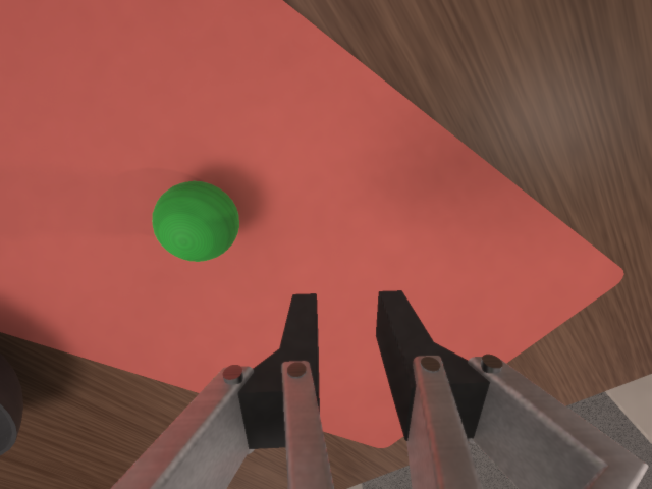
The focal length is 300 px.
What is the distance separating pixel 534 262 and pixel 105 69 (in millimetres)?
277

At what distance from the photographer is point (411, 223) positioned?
190 mm

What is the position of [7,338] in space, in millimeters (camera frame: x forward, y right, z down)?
(232, -248, 73)

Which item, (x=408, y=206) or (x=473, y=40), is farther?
(x=408, y=206)

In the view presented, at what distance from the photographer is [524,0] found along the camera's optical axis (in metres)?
0.135

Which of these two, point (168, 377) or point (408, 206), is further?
point (168, 377)

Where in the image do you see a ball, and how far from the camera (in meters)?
[196, 221], 0.140 meters

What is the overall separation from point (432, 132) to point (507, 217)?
0.255 feet

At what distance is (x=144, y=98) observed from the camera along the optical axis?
5.84 inches

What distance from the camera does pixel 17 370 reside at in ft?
0.824

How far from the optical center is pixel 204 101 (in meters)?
0.150

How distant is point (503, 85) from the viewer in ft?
0.502

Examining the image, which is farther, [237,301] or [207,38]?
[237,301]

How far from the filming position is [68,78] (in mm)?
143

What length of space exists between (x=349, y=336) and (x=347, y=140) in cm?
15.3

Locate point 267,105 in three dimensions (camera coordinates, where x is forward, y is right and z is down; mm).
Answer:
(152, -30, -71)

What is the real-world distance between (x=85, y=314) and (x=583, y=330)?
39.5cm

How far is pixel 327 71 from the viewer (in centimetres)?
14.5
